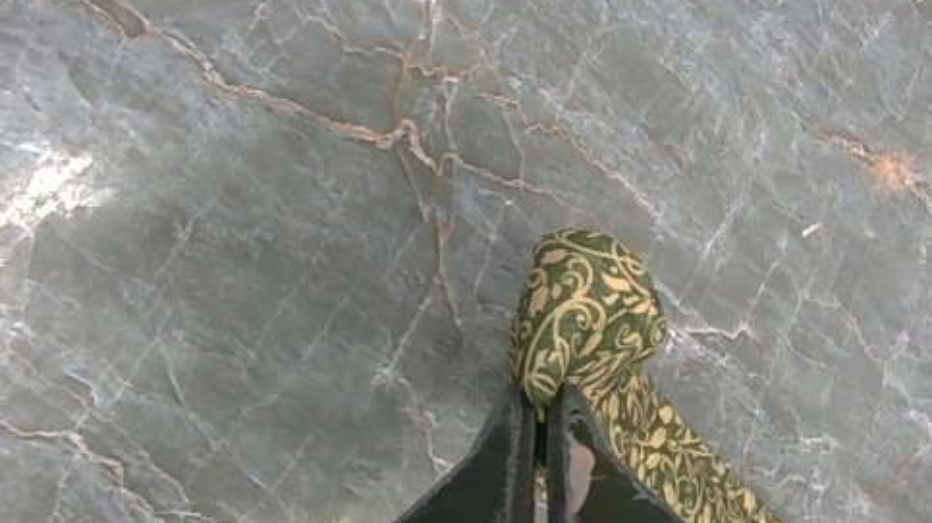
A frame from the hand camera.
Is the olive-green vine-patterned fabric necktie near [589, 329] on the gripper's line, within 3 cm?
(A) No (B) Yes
B
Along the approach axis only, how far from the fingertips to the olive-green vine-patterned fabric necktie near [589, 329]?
10 mm.
